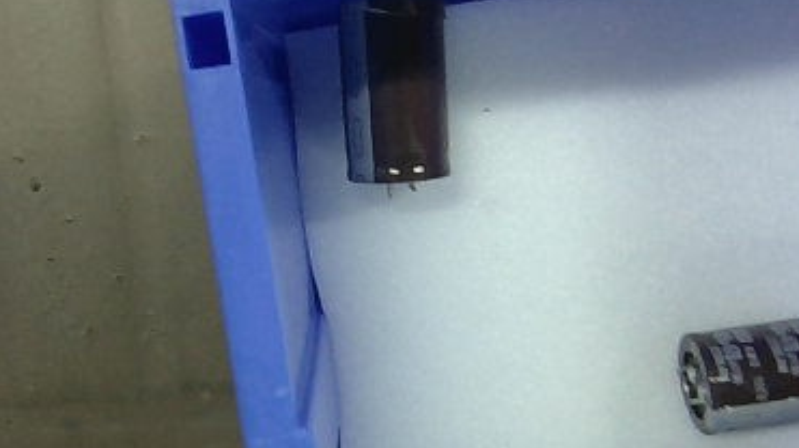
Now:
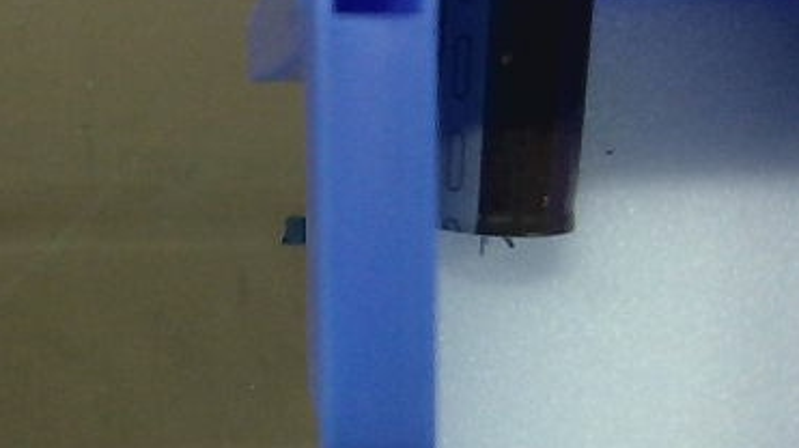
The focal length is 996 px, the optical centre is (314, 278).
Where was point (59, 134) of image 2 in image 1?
out of view
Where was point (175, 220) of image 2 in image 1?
out of view
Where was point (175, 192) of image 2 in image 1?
out of view
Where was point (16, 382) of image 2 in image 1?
out of view
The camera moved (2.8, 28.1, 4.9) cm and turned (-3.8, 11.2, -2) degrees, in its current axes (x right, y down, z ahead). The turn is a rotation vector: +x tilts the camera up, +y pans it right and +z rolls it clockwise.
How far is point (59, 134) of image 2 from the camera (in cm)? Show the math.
Same point in image 1: out of view, so can't triangulate
Depth ≈ 32.9 cm
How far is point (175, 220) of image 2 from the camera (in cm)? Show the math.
Same point in image 1: out of view, so can't triangulate
Depth ≈ 34.0 cm
